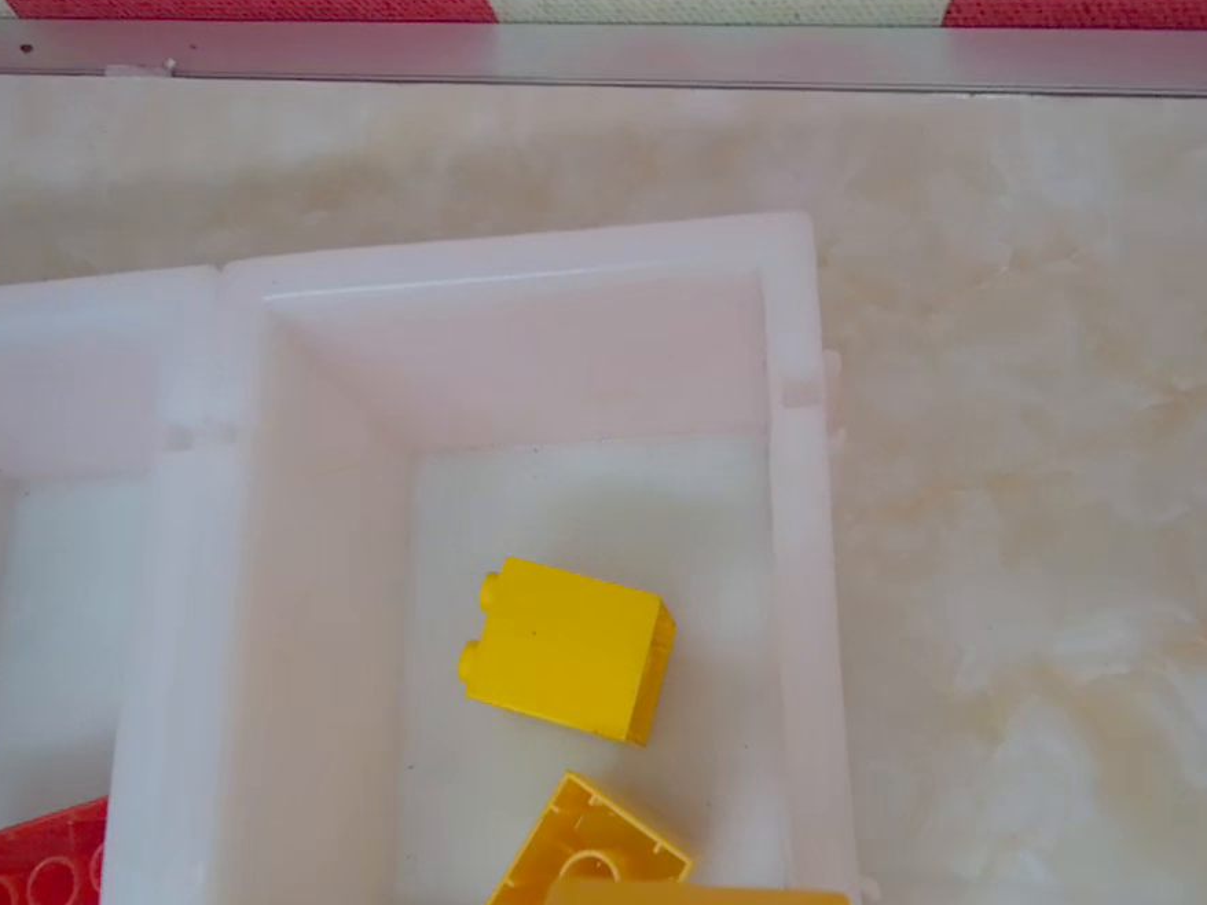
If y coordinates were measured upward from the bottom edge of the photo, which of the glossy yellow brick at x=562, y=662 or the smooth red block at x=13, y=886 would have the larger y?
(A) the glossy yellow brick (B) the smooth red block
A
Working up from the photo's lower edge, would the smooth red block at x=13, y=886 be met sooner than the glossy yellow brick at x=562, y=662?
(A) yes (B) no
A
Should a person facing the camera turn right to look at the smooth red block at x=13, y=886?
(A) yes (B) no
A
